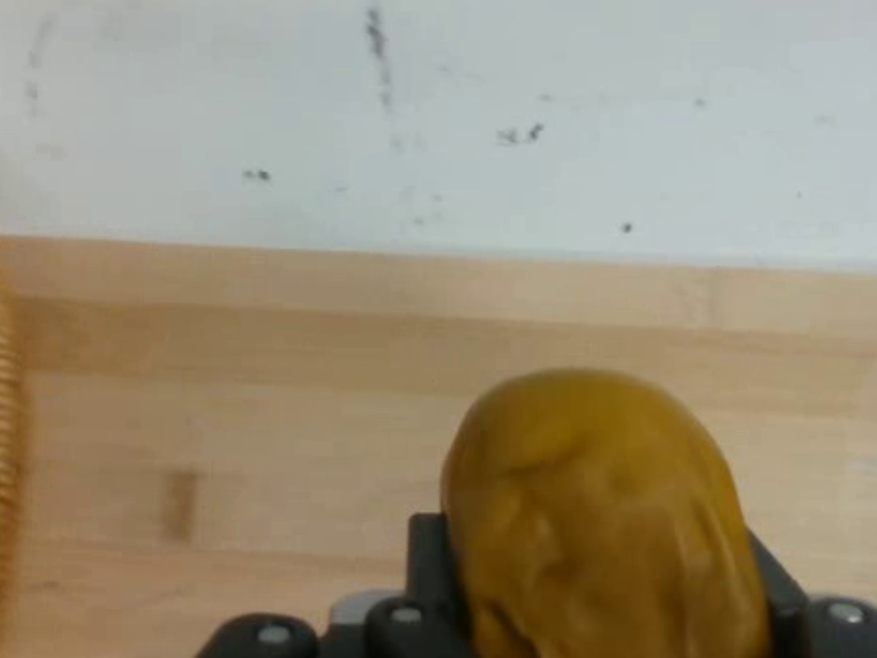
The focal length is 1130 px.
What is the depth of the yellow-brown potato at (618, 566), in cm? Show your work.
True span: about 3.8 cm
Endpoints: (467, 602), (749, 536)
Apparent span = sqrt((749 - 467)^2 + (602 - 536)^2) = 290 px
Depth = focal length * true span / apparent span = 1130 * 3.8 / 290 = 14.8 cm
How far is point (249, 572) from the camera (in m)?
0.304
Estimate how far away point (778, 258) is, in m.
0.324
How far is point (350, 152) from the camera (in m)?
0.346
